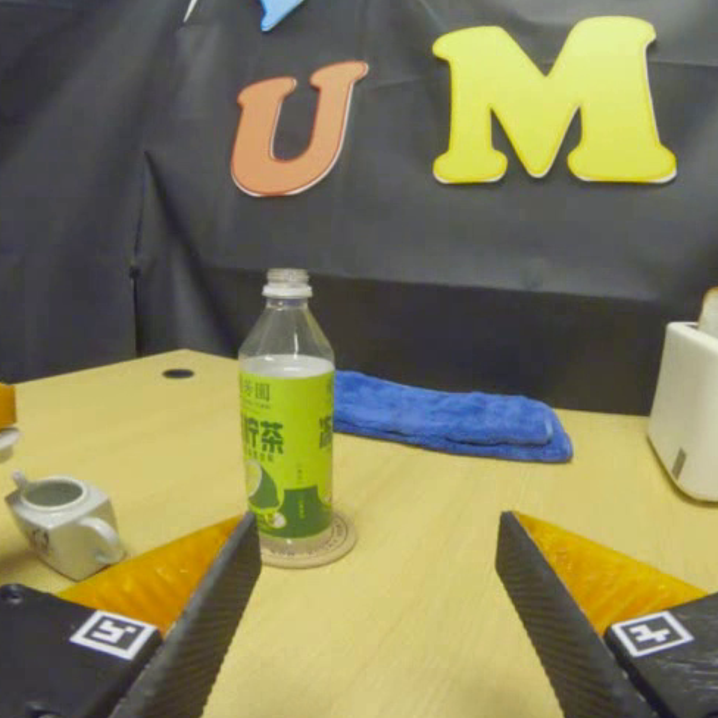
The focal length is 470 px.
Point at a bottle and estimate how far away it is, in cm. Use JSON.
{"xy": [283, 352], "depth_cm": 27.3}
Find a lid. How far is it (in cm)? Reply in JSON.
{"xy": [290, 286], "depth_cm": 28.3}
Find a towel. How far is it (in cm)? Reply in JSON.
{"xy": [459, 423], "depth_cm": 51.1}
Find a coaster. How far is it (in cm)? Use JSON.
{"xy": [342, 536], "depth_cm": 31.2}
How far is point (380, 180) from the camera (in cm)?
76.4
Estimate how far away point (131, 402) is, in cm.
61.1
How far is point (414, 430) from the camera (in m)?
0.509
